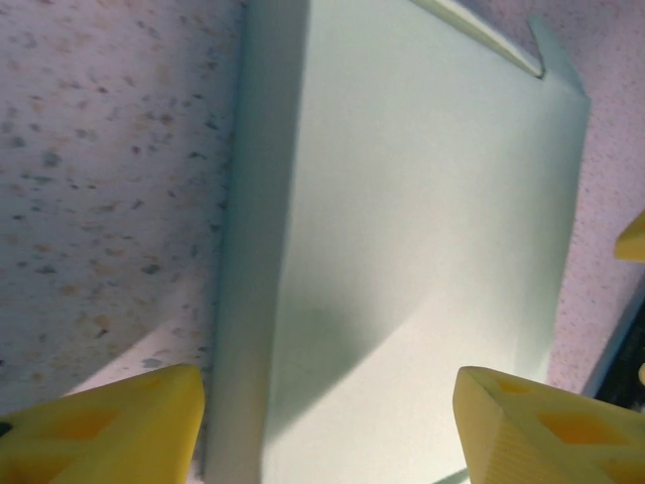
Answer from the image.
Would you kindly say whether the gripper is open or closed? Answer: It is open.
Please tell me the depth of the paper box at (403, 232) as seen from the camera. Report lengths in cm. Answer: 11.1 cm
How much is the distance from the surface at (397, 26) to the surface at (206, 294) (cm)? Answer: 9.2 cm
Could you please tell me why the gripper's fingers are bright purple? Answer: The gripper's fingers are actually yellow, not purple.
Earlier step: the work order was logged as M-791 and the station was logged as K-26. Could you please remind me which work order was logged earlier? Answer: Work order M-791.
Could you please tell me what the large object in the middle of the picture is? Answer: It looks like a pale, shallow open box or tray made of card or paper.
